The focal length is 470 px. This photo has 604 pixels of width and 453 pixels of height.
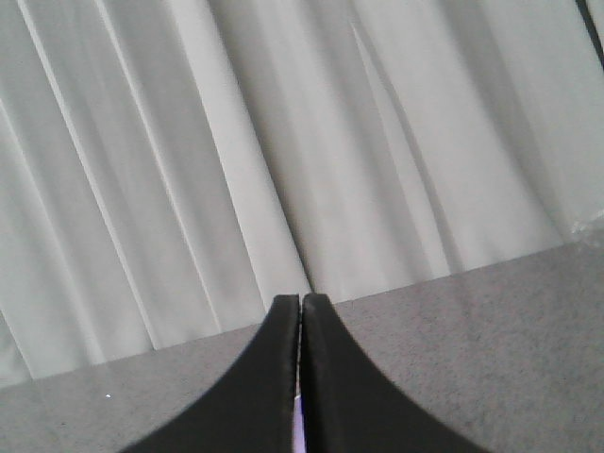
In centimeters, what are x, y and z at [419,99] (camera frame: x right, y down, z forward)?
(19.0, -18.5, 75.3)

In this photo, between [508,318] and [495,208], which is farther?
[495,208]

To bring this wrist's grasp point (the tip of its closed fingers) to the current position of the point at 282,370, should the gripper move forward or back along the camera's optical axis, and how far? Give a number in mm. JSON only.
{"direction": "back", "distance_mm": 39}

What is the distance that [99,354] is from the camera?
0.923m

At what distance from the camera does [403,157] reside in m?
0.777

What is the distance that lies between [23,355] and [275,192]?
2.021 ft

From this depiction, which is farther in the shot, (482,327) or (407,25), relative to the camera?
(407,25)

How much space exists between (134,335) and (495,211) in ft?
2.266

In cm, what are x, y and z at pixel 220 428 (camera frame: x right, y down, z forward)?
(-1.1, 2.9, 6.3)

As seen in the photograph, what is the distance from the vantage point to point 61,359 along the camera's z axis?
937mm

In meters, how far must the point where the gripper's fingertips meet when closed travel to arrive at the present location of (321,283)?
0.724

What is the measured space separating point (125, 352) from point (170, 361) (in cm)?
14.7

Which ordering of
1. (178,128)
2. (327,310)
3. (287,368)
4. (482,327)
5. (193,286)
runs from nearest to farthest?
(287,368), (327,310), (482,327), (178,128), (193,286)

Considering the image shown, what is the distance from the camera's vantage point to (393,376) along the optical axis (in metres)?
0.557

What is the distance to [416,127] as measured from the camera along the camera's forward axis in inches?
30.22

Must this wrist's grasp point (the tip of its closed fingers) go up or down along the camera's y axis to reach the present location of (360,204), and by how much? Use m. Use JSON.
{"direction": "up", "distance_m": 0.047}

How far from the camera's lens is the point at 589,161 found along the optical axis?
29.27 inches

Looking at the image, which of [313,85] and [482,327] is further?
[313,85]

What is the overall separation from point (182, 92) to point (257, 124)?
137mm

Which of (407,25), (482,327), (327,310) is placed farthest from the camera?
(407,25)

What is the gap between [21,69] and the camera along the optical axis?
811 millimetres

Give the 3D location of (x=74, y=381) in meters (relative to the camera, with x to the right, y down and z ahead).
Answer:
(-0.416, 0.308, 0.870)

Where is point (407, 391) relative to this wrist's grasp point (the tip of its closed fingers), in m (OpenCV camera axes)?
(0.117, 0.165, 0.399)

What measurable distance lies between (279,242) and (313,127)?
204 mm

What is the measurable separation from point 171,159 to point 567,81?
25.38 inches

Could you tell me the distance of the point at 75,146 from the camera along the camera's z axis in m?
0.831

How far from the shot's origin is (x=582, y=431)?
389 mm
